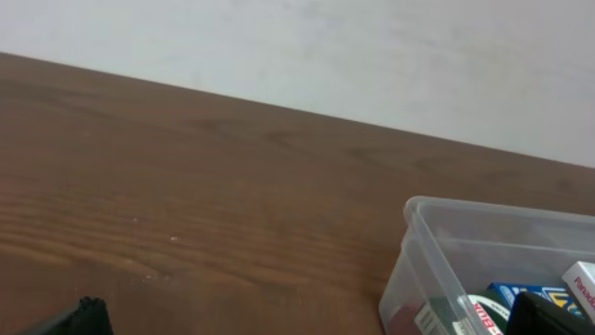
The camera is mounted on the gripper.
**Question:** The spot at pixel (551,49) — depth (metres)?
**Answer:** 0.594

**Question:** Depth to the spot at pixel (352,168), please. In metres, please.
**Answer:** 0.514

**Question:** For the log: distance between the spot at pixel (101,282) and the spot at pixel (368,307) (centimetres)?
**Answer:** 20.1

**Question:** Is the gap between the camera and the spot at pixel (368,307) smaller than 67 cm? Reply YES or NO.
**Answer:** YES

